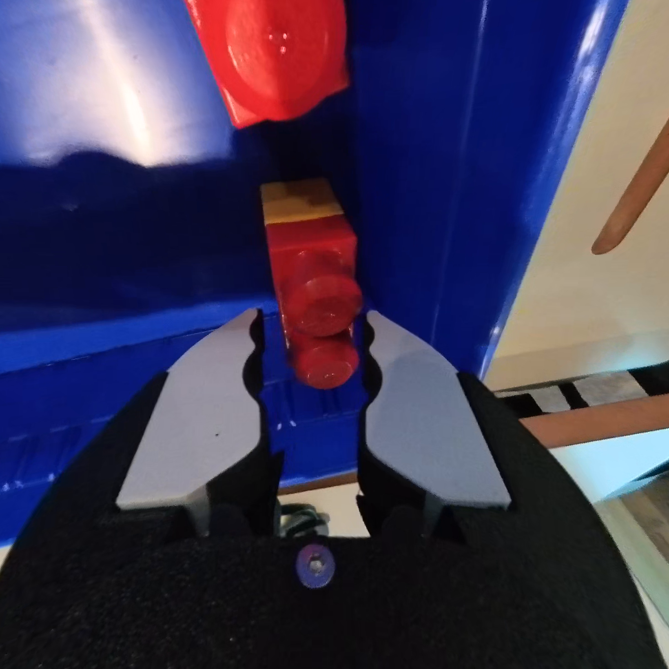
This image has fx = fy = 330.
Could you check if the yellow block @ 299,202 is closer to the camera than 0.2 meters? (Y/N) Y
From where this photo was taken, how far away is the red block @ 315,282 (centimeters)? about 10.5 centimeters
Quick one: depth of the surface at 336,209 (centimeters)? about 12.7 centimeters
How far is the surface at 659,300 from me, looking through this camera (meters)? about 0.278 meters
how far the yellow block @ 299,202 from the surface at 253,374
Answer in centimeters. about 7.4 centimeters
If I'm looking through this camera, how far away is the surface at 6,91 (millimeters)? about 111 millimeters
